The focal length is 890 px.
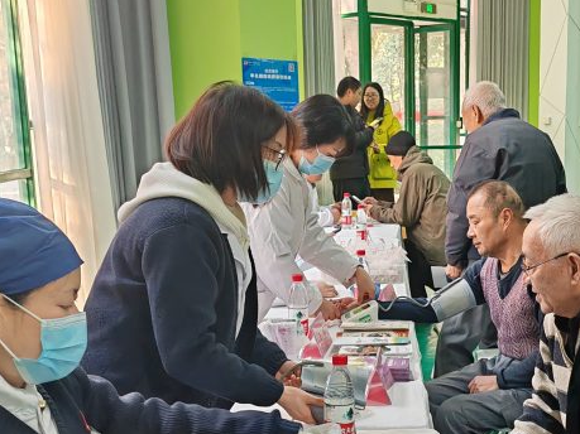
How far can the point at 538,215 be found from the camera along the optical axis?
2.19 meters

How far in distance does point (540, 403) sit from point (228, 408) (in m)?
0.81

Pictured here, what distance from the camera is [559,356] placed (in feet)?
7.12

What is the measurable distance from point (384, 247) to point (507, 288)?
161 centimetres

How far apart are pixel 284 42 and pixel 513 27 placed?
637cm

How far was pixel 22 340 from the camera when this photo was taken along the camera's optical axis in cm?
135

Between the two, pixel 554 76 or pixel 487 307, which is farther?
pixel 554 76

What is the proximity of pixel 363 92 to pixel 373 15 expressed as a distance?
3.07m

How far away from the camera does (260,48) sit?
5.22 meters

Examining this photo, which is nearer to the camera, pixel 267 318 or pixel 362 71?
pixel 267 318

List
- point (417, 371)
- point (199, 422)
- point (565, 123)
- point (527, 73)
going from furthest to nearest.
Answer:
1. point (527, 73)
2. point (565, 123)
3. point (417, 371)
4. point (199, 422)

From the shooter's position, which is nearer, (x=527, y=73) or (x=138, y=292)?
(x=138, y=292)

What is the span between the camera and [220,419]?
1.70 m

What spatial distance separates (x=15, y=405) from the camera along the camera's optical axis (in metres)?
1.31

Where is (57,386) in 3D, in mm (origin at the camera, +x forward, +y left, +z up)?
(1510, 382, -284)

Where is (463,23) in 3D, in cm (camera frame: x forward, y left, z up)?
(1072, -207, 229)

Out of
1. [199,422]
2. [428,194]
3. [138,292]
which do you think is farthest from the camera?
[428,194]

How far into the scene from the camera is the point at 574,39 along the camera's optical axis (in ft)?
28.3

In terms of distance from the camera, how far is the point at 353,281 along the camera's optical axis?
356 cm

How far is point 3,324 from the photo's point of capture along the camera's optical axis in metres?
1.34

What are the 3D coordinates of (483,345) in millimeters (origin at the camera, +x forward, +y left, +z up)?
(3712, -826, -545)

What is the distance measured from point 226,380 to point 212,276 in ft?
0.77

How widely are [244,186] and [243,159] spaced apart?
0.06 meters
